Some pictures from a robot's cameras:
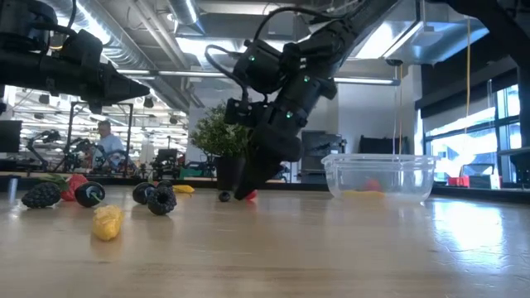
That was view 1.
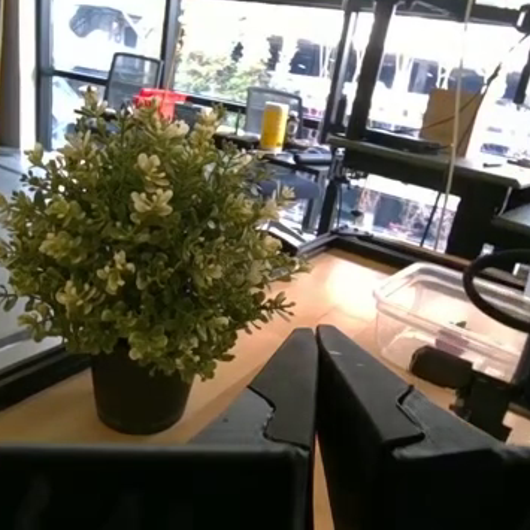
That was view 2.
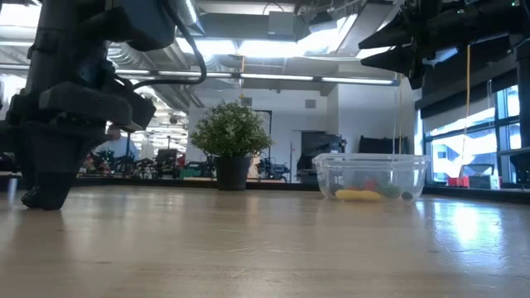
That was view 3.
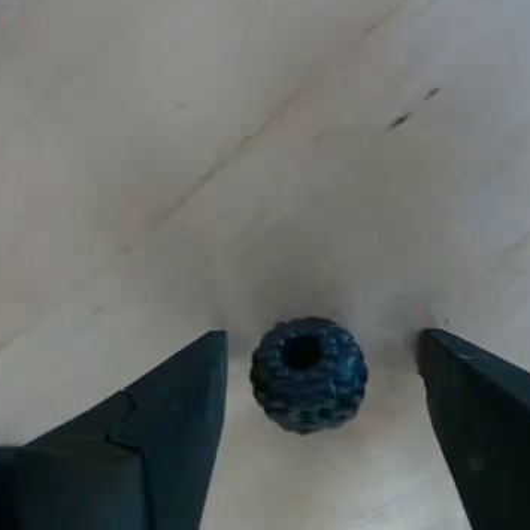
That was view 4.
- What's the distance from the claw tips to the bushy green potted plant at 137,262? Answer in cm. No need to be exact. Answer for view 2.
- About 16 cm.
